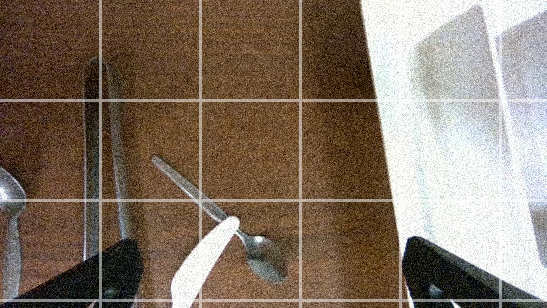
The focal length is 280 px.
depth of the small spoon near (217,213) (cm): 22.5
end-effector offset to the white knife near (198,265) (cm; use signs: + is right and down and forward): [-5.9, 10.2, 8.7]
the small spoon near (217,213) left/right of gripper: left
